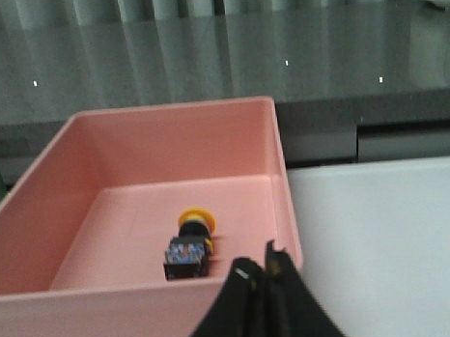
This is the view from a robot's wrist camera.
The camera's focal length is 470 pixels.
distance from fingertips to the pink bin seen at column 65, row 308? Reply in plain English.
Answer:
232 mm away.
